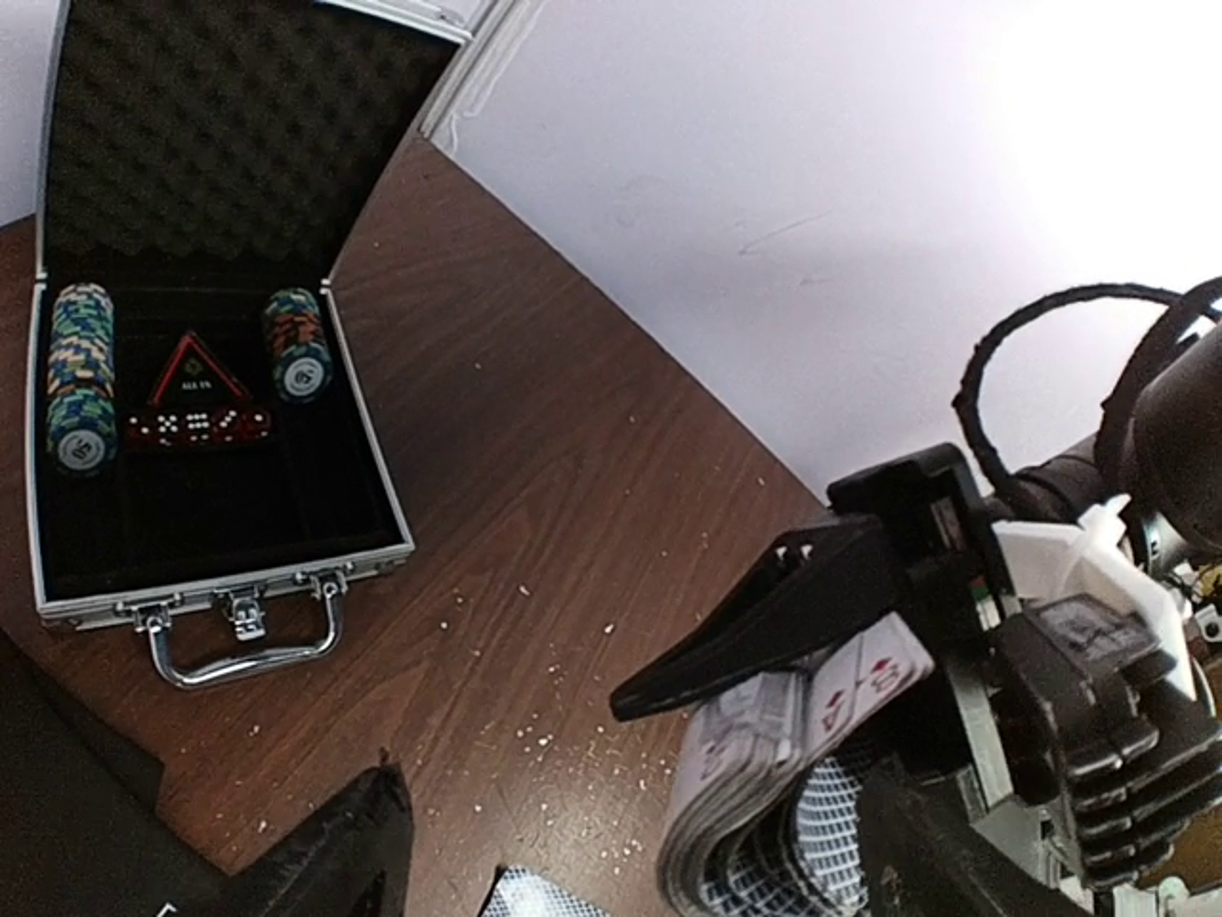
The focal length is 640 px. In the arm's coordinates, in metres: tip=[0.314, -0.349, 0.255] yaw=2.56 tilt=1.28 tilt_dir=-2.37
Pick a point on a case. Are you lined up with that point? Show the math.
Case: at (222, 138)
Spot straight below the gripper: (334, 885)
Gap right in the image ≈ -0.205 m
Gap up in the image ≈ 0.285 m
Image right, in the arm's axes = (cos(yaw), sin(yaw)) = (cos(2.56), sin(2.56)) = (-0.836, 0.549)
Image up, in the arm's axes = (-sin(yaw), cos(yaw)) = (-0.549, -0.836)
Move = gap right × image right + gap up × image up = -0.205 × (-0.836, 0.549) + 0.285 × (-0.549, -0.836) = (0.015, -0.351) m
Target = tip + move = (0.314, -0.349) + (0.015, -0.351) = (0.329, -0.700) m
Distance to move = √(0.015² + (-0.351)²) = 0.351 m
Lined up (within 0.02 m)? 0.351 ≥ 0.02, so no
